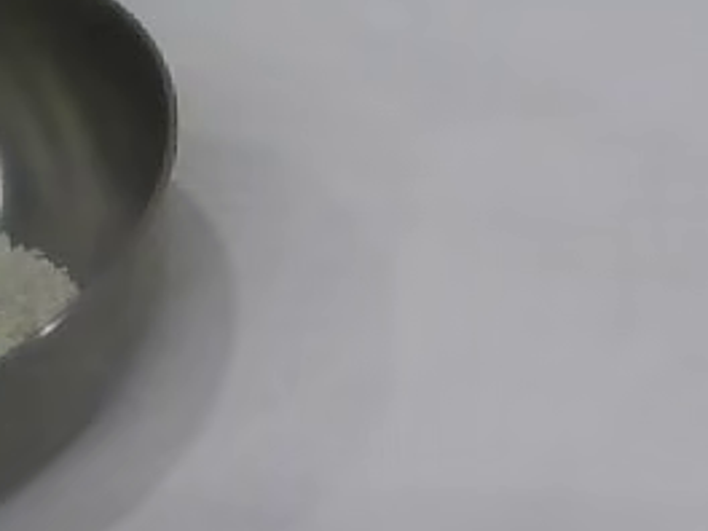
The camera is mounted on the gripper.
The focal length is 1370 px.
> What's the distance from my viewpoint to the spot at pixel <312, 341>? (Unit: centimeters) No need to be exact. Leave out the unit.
44
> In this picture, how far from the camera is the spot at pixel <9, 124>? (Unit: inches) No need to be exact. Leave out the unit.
19
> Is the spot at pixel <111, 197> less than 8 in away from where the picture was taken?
nope
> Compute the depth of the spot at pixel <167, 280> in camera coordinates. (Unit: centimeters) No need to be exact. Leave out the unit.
47
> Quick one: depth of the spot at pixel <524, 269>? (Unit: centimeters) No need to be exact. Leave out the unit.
45
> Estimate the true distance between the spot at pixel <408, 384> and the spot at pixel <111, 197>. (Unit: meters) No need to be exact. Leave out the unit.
0.11
